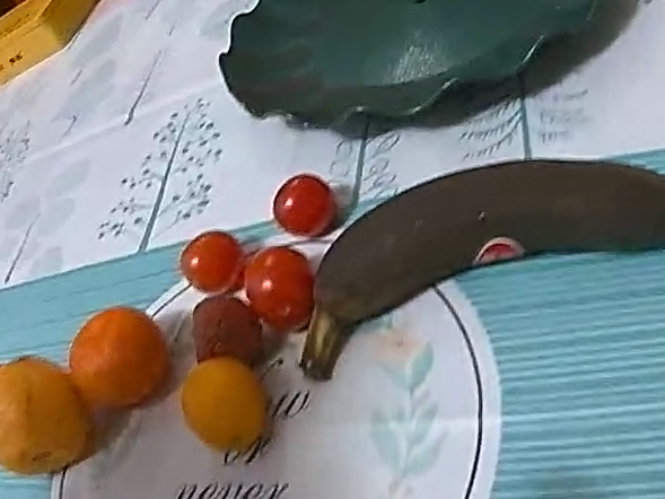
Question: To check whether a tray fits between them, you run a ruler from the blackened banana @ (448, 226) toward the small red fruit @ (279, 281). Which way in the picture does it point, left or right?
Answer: left

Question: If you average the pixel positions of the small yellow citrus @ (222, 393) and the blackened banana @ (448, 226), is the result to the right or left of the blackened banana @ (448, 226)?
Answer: left

